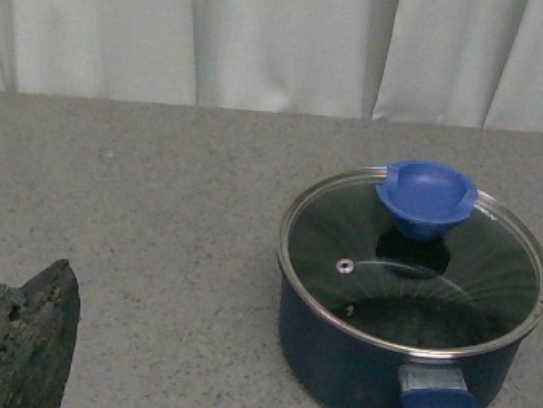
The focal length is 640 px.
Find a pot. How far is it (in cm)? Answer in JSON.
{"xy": [352, 325], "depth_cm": 34.9}
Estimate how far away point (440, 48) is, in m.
0.662
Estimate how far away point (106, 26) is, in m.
0.673
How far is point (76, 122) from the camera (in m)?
0.675
